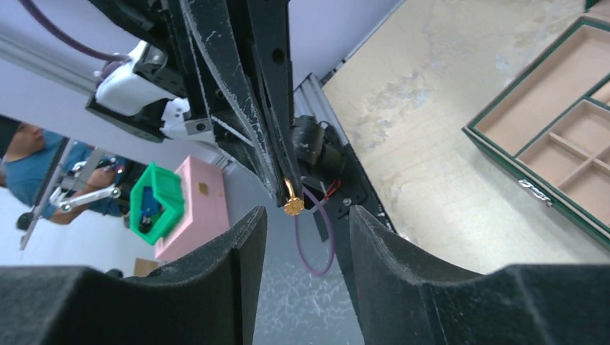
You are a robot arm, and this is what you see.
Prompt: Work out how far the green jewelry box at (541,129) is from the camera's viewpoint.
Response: 0.339 m.

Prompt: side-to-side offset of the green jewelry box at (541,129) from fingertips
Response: Right: 0.255 m.

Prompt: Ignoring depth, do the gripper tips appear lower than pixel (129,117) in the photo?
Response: Yes.

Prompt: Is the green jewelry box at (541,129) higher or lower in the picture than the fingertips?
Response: Higher.

